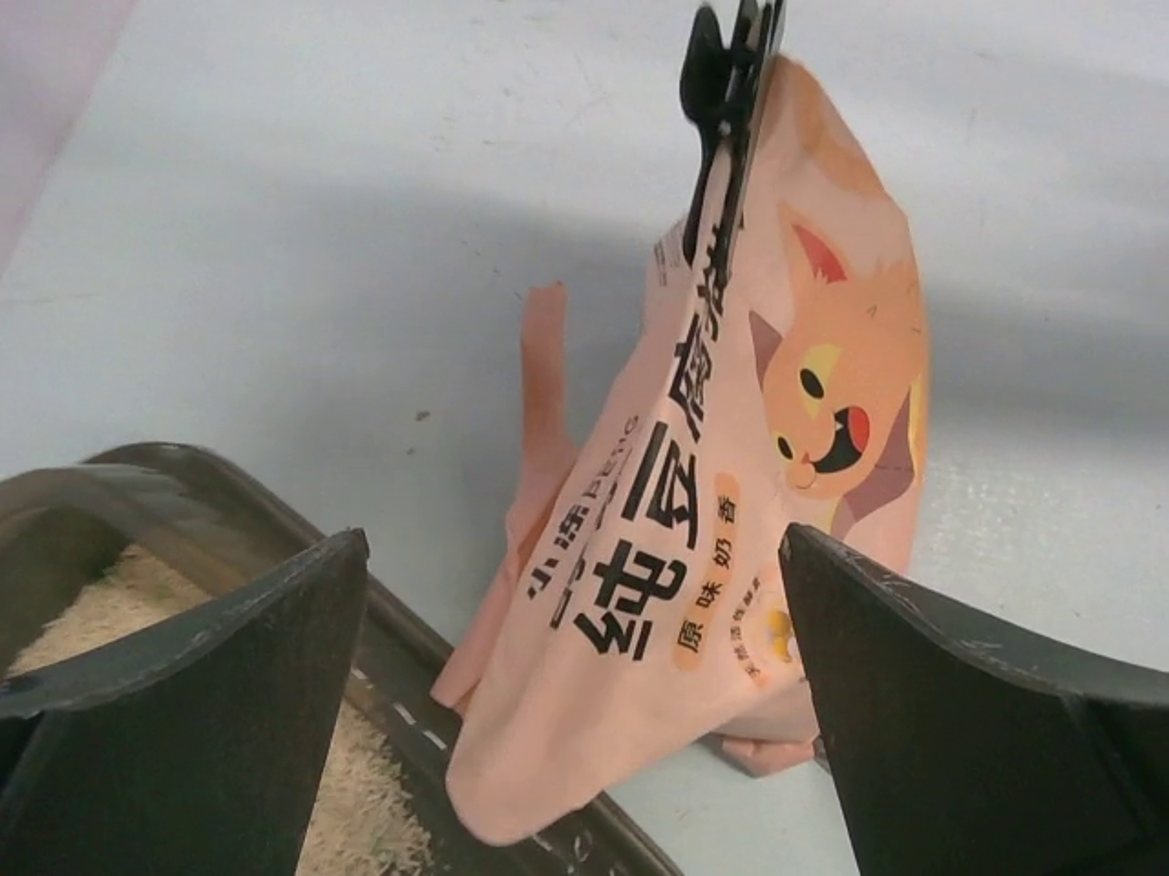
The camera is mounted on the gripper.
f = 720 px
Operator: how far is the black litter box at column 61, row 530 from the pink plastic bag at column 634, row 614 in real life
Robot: approx. 27.6 cm
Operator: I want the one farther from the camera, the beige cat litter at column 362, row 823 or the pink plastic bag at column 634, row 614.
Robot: the beige cat litter
